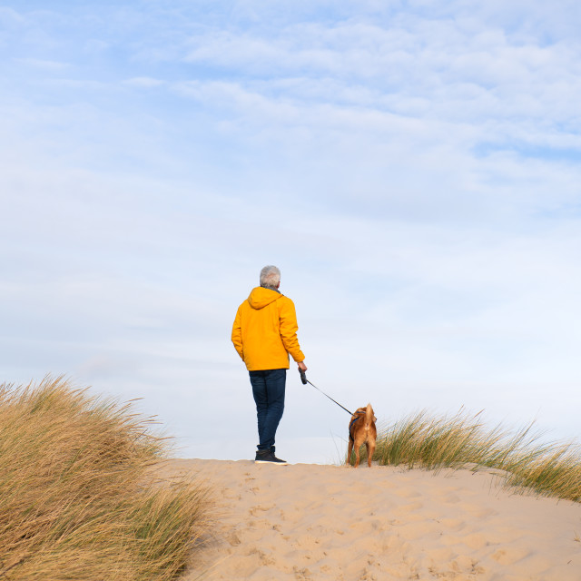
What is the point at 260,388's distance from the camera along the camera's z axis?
353 inches

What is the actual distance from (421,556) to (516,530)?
1.10 metres

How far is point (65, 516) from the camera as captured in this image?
513cm

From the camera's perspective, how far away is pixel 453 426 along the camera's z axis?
8898mm

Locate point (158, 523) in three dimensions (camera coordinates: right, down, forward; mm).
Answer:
(-1139, 2008, 5566)

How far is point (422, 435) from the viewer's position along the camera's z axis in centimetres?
870

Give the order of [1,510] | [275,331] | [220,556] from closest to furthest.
[1,510] → [220,556] → [275,331]

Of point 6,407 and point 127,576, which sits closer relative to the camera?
point 127,576

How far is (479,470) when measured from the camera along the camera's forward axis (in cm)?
819

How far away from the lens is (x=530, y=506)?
6926mm

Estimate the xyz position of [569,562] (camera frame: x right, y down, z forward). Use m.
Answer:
(2.34, 2.28, 5.42)

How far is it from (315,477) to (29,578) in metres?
3.96

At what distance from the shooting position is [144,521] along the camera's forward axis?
549 cm

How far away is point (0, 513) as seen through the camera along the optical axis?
479 centimetres

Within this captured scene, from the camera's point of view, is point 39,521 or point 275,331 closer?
point 39,521

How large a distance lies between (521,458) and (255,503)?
3.80 m

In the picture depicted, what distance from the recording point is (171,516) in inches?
220

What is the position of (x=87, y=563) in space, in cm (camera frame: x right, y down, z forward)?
(-153, 206, 488)

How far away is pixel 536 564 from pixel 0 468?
14.8ft

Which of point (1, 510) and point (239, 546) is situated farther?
point (239, 546)

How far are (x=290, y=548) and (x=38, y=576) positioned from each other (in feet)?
7.36

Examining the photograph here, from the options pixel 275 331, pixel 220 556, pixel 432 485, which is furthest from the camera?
pixel 275 331

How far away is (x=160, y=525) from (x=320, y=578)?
4.64 feet
